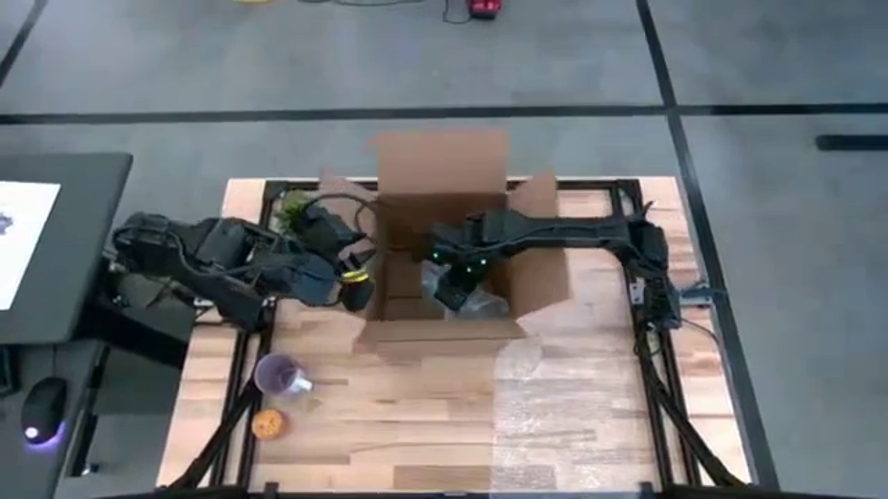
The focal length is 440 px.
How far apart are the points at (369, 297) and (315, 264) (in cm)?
12.6
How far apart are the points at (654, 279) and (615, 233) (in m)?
0.18
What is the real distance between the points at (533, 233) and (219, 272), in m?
0.44
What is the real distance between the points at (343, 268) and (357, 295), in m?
0.05
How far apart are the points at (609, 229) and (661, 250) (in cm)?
10.2
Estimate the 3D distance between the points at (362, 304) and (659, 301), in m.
0.59
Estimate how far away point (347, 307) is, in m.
0.65
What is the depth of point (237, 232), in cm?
54.3
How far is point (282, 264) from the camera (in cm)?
51.4
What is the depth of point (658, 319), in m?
0.91
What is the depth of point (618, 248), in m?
0.68
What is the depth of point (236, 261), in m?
0.54
